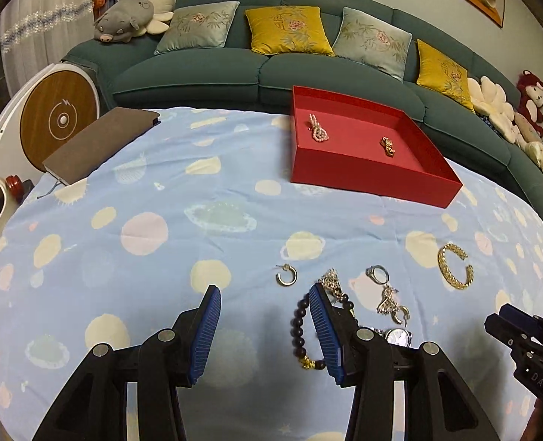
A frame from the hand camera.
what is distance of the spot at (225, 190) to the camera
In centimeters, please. Estimated at 25.2 centimeters.
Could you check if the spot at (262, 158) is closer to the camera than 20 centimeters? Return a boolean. False
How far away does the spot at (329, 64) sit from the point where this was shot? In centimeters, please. Around 82.7 centimeters.
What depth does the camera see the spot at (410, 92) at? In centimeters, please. 78.0 centimeters.
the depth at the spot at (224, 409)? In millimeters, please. 117 millimeters or so.
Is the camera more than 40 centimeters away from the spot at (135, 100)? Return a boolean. True
